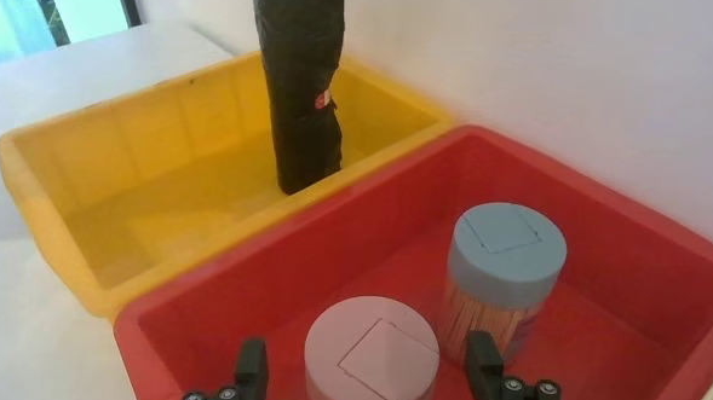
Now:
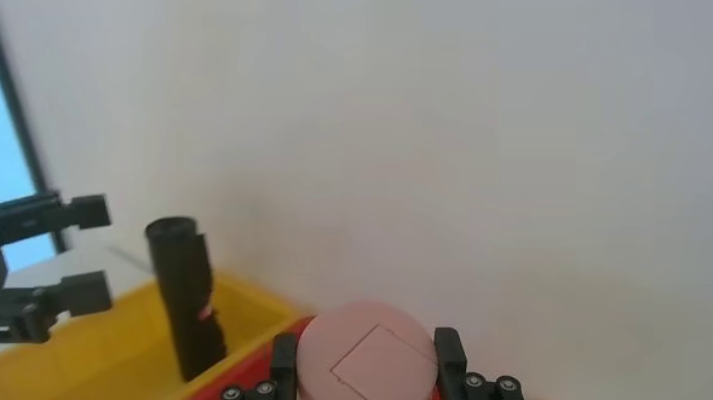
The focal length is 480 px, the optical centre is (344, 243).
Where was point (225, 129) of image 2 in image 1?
out of view
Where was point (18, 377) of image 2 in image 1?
[79, 155]
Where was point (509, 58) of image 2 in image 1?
out of view
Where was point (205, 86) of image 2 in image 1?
out of view
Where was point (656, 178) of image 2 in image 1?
out of view
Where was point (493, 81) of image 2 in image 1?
out of view
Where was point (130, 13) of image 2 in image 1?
out of view
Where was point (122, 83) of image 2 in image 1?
out of view
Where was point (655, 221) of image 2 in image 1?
out of view
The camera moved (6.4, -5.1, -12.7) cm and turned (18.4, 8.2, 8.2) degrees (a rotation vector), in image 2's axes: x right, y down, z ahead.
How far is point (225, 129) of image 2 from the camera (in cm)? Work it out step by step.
Same point in image 1: out of view, so can't triangulate
Depth ≈ 46.0 cm
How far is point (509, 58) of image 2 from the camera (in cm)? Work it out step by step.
Same point in image 1: out of view, so can't triangulate
Depth ≈ 27.8 cm
